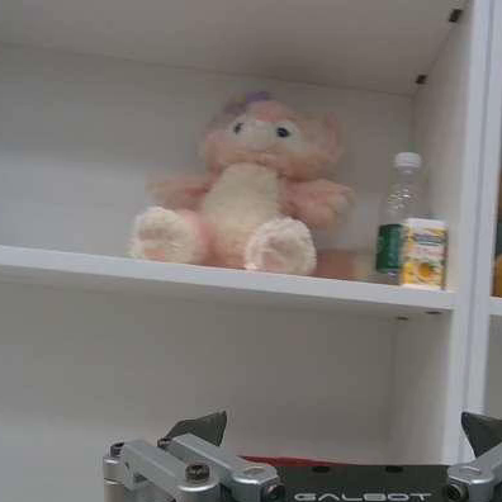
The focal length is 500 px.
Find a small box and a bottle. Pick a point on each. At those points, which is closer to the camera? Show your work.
Small box: at (424, 237), depth ≈ 53.0 cm
Bottle: at (401, 202), depth ≈ 59.7 cm
Depths: 53.0 < 59.7
Closer: small box
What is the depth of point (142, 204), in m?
0.707
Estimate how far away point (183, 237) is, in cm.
51.3
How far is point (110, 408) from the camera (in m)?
0.688
